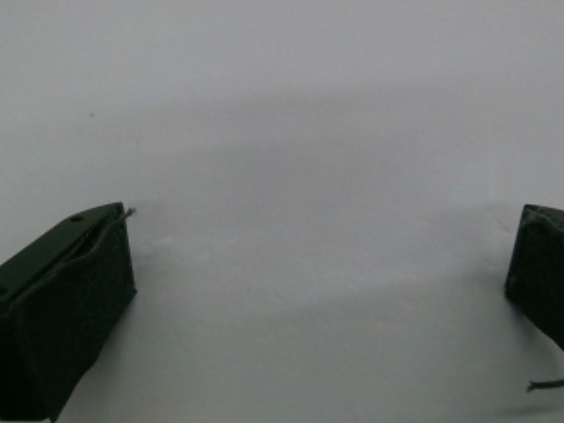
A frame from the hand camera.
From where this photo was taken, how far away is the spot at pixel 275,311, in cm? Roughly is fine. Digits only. 13
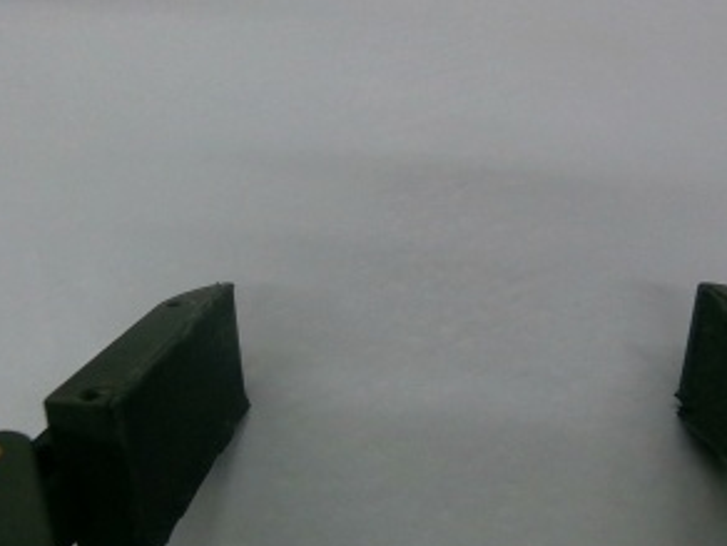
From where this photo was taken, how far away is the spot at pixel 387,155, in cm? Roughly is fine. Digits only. 14
